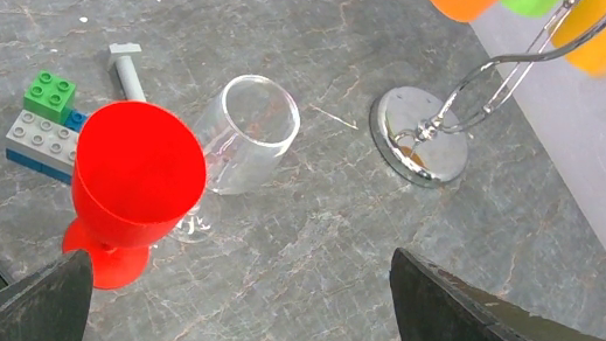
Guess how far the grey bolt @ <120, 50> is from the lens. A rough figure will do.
50cm or so.
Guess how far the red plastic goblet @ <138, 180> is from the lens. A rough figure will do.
37cm or so.
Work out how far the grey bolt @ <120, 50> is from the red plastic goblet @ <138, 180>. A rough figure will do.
~19cm
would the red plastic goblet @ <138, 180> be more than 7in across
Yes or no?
No.
